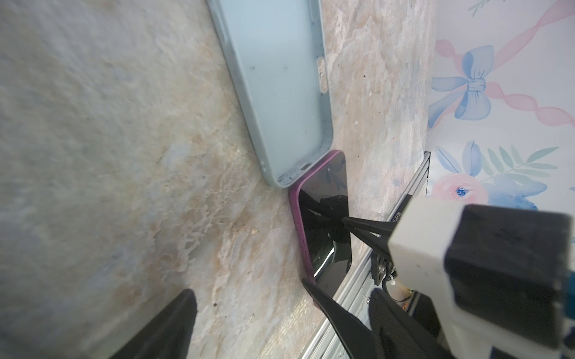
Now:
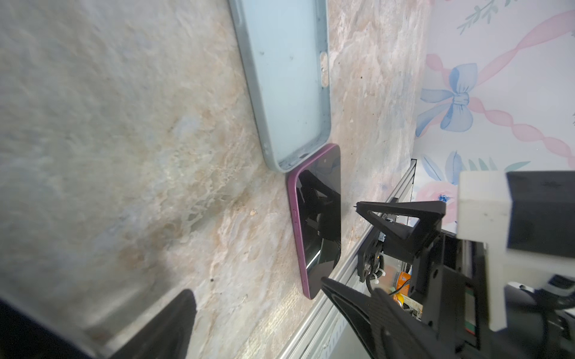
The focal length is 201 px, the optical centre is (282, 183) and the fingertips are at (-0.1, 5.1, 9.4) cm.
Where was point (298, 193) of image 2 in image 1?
[301, 206]
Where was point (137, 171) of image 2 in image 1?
[126, 208]
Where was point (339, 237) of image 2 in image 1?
[350, 242]
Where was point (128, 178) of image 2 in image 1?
[117, 216]
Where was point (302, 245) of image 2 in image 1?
[309, 257]
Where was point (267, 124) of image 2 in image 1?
[262, 140]
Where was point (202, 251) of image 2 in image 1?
[202, 277]
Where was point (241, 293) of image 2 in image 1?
[247, 313]
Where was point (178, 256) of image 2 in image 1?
[177, 286]
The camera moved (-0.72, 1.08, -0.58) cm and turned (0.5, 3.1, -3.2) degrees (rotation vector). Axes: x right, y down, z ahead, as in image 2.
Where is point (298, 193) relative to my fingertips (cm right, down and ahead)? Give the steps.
Same point in image 1: (301, 206)
Lens distortion: small
Corrected for the turn = (301, 206) rotated by (-0.5, -3.1, 3.2) degrees = (289, 208)
Shift in y = 208 - 193 = 15 px
Pixels from centre = 208 - 183 = 25 px
Depth = (focal length * move down - pixels from centre * move ahead) / shift = (201 * 1.08 - 25 * (-0.58)) / 15 = (217.08 - (-14.5)) / 15 = 231.58 / 15 = 15.4 cm
Right of the camera = (x - centre x) * depth / focal length = (298 - 282) * 15.4 / 201 = 1.2 cm
Down from the camera = (y - centre y) * depth / focal length = (193 - 183) * 15.4 / 201 = 0.8 cm
Offset = (right, down, depth) - fingertips = (1.2, 0.8, 15.4) - (-0.1, 5.1, 9.4) = (1.3, -4.3, 6.0) cm
Between the fingers? no
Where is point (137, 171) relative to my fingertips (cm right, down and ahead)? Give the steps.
Same point in image 1: (126, 208)
Lens distortion: small
Corrected for the turn = (126, 208) rotated by (-0.5, -3.1, 3.2) degrees = (106, 201)
Shift in x = 106 - 137 = -31 px
Pixels from centre = 106 - 282 = -176 px
Depth = (focal length * move right - pixels from centre * move ahead) / shift = (201 * (-0.72) - (-176) * (-0.58)) / (-31) = (-144.72 - 102.08) / (-31) = -246.8 / (-31) = 8.0 cm
Right of the camera = (x - centre x) * depth / focal length = (137 - 282) * 8.0 / 201 = -5.8 cm
Down from the camera = (y - centre y) * depth / focal length = (171 - 183) * 8.0 / 201 = -0.5 cm
Offset = (right, down, depth) - fingertips = (-5.8, -0.5, 8.0) - (-0.1, 5.1, 9.4) = (-5.7, -5.6, -1.4) cm
Between the fingers? no
